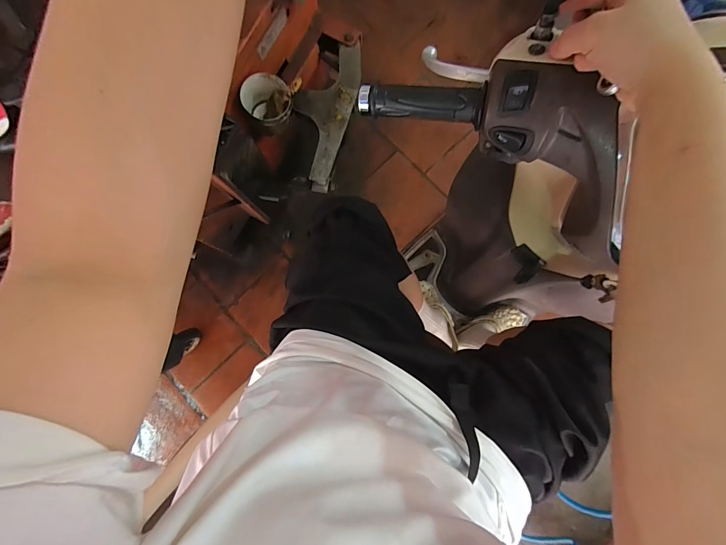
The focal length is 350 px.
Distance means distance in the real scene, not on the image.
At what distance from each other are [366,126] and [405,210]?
37.1cm

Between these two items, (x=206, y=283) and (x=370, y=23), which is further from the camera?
(x=370, y=23)

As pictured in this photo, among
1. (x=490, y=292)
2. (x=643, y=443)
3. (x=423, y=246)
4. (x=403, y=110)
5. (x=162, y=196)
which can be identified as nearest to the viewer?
(x=162, y=196)

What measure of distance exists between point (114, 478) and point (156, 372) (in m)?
0.050

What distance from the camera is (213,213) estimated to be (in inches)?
40.21

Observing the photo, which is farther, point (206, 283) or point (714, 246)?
point (206, 283)

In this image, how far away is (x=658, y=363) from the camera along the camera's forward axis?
18.2cm

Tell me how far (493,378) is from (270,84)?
0.898 m

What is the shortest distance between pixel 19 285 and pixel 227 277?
48.18 inches

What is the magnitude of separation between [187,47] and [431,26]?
5.633 ft

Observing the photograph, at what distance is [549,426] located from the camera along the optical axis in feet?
1.342

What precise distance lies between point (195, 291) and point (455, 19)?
5.030 ft

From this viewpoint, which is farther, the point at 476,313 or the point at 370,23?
the point at 370,23

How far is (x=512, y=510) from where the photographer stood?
1.205 feet

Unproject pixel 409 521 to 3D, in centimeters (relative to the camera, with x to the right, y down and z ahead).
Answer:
(3.0, 16.2, 22.6)

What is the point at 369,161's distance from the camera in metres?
1.381

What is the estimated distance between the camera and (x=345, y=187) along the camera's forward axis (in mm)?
1380

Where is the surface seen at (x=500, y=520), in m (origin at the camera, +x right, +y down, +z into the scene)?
(0.138, 0.248, 0.348)

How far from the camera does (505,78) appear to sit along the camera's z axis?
308 millimetres

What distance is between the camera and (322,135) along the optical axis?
1.031m

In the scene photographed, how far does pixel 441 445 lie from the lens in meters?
0.331

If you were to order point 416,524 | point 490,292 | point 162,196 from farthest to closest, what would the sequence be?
1. point 490,292
2. point 416,524
3. point 162,196

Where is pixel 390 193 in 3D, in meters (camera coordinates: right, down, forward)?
(0.107, -0.309, 1.364)
